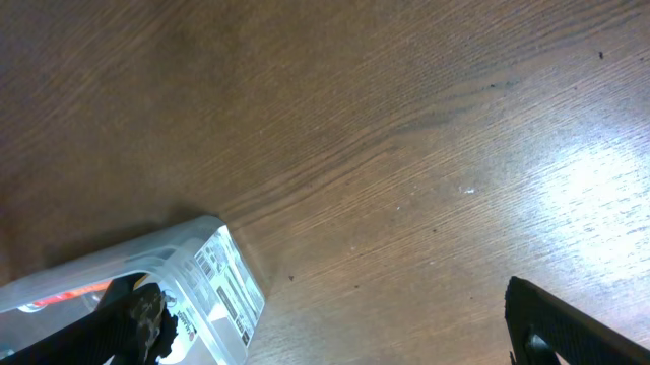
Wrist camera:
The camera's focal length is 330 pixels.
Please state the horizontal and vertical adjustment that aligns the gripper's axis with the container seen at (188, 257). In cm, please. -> Shift 10.1 cm to the left and 8.2 cm down.
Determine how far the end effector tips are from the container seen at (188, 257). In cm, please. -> 18.2 cm away.
